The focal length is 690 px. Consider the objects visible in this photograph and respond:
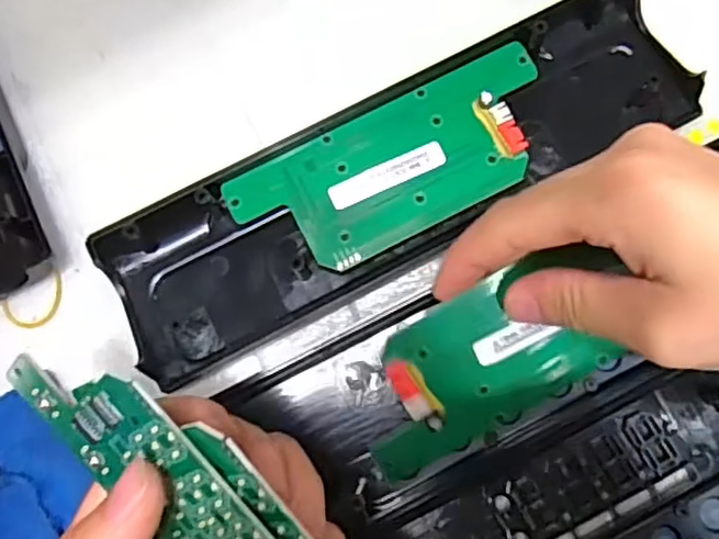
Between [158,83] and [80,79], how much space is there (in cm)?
3.5

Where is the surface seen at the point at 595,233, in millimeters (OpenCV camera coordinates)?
(67, -10, 190)

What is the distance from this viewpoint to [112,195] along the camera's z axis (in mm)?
303

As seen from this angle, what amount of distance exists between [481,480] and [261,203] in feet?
0.454

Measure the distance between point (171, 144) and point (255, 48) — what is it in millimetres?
57

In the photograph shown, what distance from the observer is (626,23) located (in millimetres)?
289

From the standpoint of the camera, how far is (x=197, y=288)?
0.287m

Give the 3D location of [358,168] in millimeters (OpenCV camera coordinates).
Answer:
(1, -42, 281)

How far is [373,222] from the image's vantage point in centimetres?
27.7

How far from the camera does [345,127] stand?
0.283 meters

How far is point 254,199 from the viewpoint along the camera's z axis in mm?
281

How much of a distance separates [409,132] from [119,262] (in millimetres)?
128

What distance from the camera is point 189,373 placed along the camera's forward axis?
276 mm

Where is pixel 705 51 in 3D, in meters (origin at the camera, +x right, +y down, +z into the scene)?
(0.152, -0.096, 0.290)

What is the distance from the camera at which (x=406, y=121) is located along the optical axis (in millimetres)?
283

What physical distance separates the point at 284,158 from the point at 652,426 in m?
0.178

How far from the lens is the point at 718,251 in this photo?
0.178 metres

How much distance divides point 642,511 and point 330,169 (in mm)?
178
